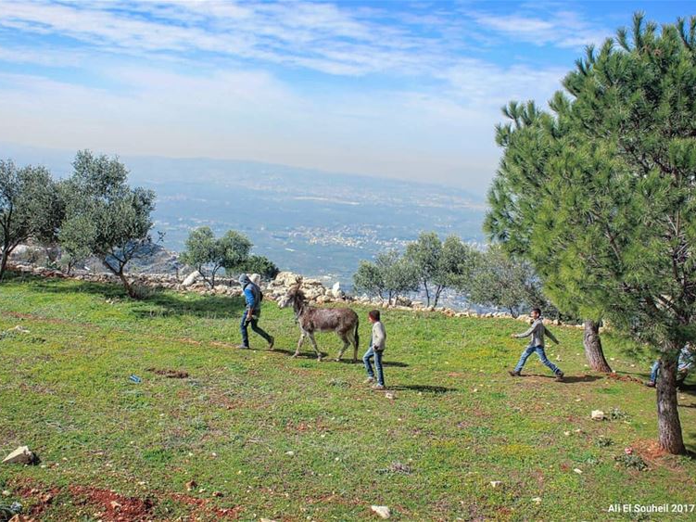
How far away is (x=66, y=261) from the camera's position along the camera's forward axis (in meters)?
52.1

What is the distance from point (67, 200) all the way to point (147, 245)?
268 inches

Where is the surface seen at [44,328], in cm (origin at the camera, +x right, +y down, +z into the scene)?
(-1255, 280, 2226)

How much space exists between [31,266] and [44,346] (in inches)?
919

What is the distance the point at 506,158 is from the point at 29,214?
97.0 feet

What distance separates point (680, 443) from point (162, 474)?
1201 cm

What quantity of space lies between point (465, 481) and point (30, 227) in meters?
33.3

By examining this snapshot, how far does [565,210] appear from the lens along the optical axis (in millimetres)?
12344

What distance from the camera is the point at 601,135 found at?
14.5m

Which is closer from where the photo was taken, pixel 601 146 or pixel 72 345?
pixel 601 146

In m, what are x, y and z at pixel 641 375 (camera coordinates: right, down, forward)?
(10.90, 4.27, 20.21)

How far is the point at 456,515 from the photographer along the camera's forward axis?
33.1 feet

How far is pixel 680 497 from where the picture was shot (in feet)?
37.3

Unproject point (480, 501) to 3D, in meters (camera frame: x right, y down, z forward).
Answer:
(2.59, 4.70, 10.63)

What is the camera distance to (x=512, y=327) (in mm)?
26640

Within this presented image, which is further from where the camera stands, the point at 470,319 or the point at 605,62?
the point at 470,319

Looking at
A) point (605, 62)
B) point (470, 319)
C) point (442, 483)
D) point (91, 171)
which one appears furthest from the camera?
point (91, 171)

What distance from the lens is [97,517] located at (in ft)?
29.6

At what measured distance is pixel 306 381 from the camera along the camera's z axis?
56.7 feet

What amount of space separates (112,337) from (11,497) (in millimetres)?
13047

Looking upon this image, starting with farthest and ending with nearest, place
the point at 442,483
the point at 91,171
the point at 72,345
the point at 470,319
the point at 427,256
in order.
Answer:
the point at 427,256, the point at 91,171, the point at 470,319, the point at 72,345, the point at 442,483

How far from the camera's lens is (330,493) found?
1056cm

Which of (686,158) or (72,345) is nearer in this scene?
(686,158)
